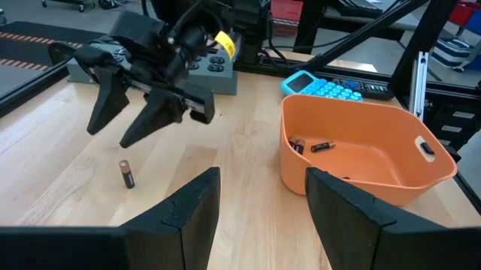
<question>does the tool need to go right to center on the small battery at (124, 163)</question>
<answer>no</answer>
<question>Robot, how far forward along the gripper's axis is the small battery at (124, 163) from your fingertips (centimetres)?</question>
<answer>16.0 cm ahead.</answer>
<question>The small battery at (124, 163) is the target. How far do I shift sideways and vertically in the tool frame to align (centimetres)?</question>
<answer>It's 14.9 cm left and 7.1 cm down.</answer>
